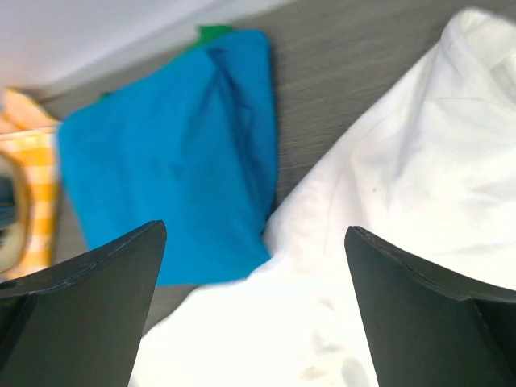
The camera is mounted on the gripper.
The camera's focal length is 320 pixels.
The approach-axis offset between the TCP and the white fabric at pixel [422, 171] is 77 mm.
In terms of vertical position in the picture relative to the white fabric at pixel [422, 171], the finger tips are further down.
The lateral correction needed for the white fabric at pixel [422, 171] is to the right.
